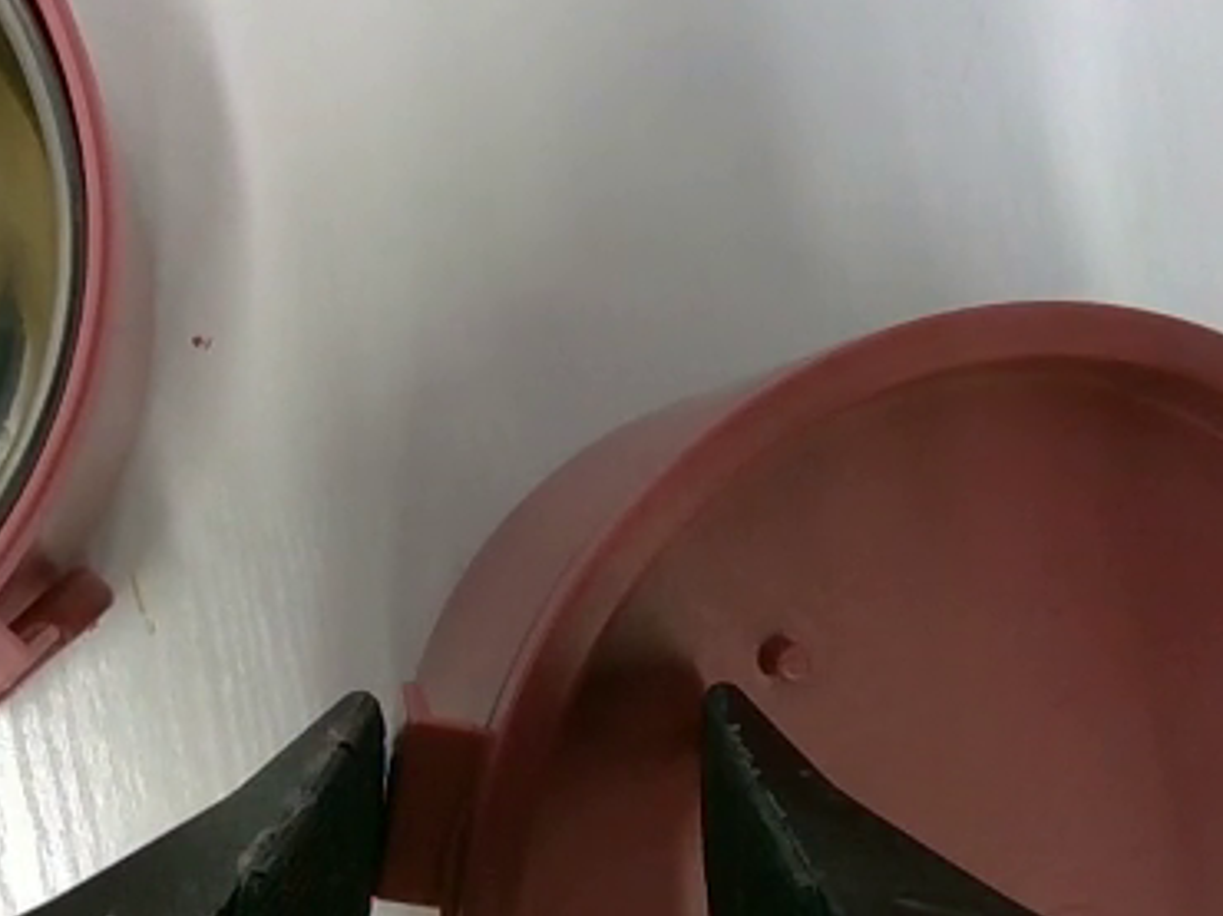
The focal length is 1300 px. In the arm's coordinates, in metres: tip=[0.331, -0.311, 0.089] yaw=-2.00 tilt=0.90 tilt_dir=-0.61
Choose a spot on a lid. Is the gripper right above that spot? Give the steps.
Lid: at (1046, 567)
Where the gripper would land: (526, 718)
Gap right in the image: about 0.065 m
Gap up in the image: about 0.017 m
Image right, in the arm's axes = (cos(yaw), sin(yaw)) = (cos(-2.00), sin(-2.00)) = (-0.416, -0.909)
Image up, in the arm's axes = (-sin(yaw), cos(yaw)) = (0.909, -0.416)
Move = gap right * image right + gap up * image up = 0.065 * (-0.416, -0.909) + 0.017 * (0.909, -0.416) = (-0.012, -0.066) m
New position = tip + move = (0.331, -0.311) + (-0.012, -0.066) = (0.319, -0.377) m
Distance to move = sqrt((-0.012)^2 + (-0.066)^2) = 0.067 m
Lined up (within 0.02 m)? 0.067 >= 0.02, so no
